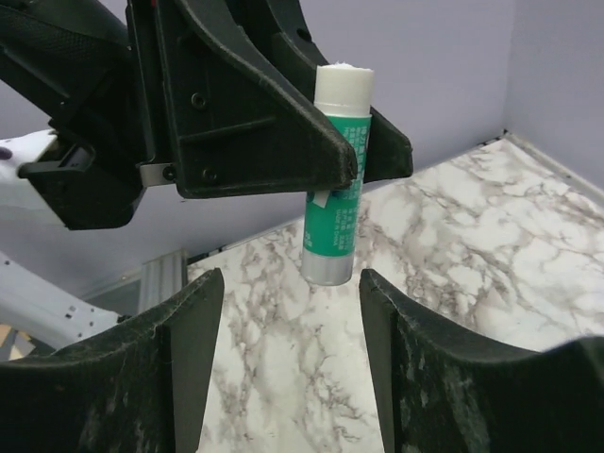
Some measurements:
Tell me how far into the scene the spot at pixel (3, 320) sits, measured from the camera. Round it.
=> 40cm
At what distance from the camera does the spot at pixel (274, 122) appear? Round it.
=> 12cm
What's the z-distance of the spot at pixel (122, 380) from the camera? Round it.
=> 7cm
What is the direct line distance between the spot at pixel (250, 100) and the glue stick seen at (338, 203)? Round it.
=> 5cm
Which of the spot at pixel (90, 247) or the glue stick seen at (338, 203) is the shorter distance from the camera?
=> the glue stick seen at (338, 203)
